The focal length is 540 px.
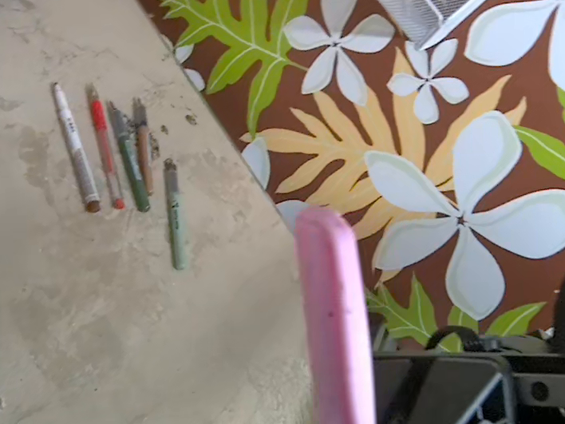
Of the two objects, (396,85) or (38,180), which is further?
(396,85)

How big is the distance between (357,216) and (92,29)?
0.41 m

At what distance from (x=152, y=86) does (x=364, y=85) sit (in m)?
0.27

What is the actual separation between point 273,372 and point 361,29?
408 millimetres

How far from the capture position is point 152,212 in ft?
1.77

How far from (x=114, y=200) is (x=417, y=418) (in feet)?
1.36

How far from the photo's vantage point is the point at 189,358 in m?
0.49

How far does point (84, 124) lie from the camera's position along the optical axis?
1.728ft

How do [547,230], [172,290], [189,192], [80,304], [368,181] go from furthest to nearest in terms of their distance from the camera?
[368,181]
[547,230]
[189,192]
[172,290]
[80,304]

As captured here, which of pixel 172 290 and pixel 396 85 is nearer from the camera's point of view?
pixel 172 290

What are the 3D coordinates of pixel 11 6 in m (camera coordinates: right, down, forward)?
(-0.265, -0.189, 0.523)

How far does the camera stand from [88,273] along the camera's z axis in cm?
44.9

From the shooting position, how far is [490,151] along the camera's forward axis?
662 mm

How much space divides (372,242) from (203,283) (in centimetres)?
30.1

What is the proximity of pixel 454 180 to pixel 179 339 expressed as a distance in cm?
40.2

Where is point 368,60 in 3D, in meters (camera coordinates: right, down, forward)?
(0.112, -0.185, 0.687)

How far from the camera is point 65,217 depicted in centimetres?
45.8

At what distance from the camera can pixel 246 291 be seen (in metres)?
0.60

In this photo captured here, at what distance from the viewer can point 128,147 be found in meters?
0.54

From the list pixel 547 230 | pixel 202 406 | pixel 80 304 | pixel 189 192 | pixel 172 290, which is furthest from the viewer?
pixel 547 230

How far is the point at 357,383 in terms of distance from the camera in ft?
0.38

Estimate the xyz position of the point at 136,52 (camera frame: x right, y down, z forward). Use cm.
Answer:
(-17.8, -18.3, 65.0)

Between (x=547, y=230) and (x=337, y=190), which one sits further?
(x=337, y=190)
